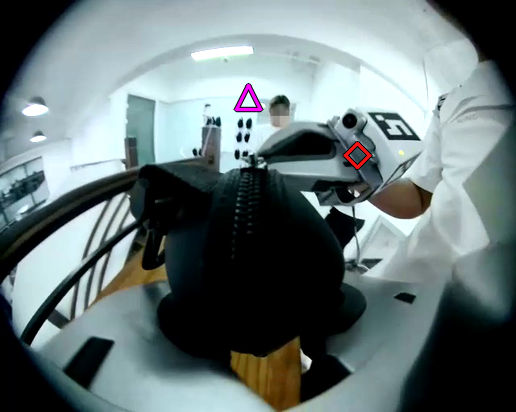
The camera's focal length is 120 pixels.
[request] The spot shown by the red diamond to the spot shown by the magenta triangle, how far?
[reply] approx. 3268 mm
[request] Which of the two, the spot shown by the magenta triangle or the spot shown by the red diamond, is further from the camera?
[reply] the spot shown by the magenta triangle
